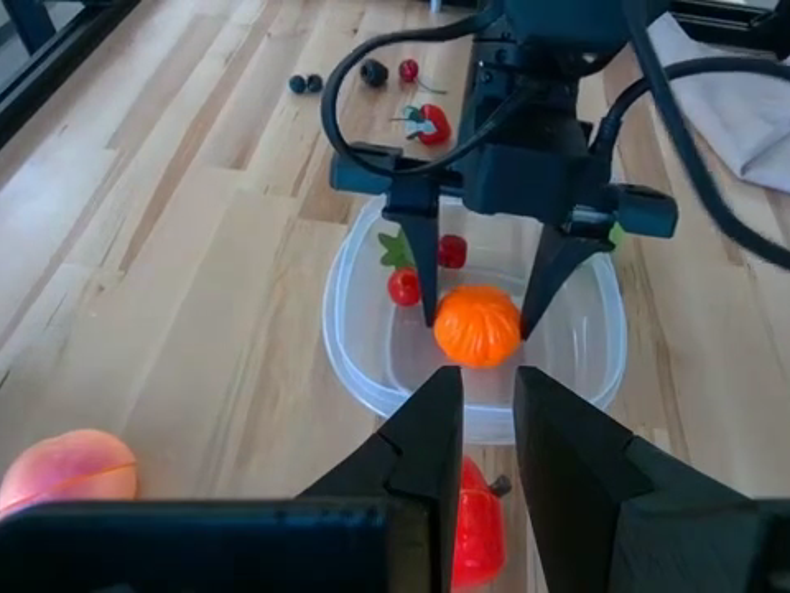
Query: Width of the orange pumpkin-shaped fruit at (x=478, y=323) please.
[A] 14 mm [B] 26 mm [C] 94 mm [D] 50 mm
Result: D
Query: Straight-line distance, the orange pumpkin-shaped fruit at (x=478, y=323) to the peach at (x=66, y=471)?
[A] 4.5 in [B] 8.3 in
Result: B
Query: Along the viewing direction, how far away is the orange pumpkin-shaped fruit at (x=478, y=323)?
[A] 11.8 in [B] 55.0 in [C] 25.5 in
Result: A
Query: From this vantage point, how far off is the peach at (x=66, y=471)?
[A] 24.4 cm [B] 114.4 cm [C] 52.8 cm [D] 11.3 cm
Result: A
